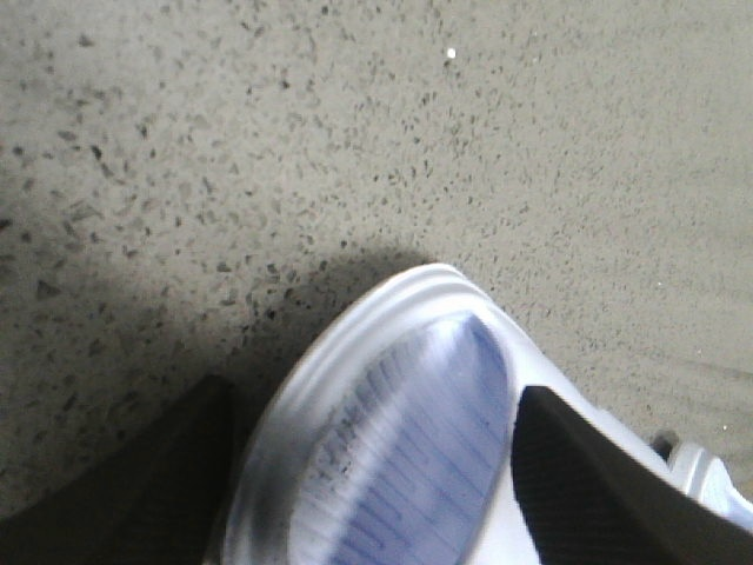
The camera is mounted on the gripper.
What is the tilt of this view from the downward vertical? 45°.
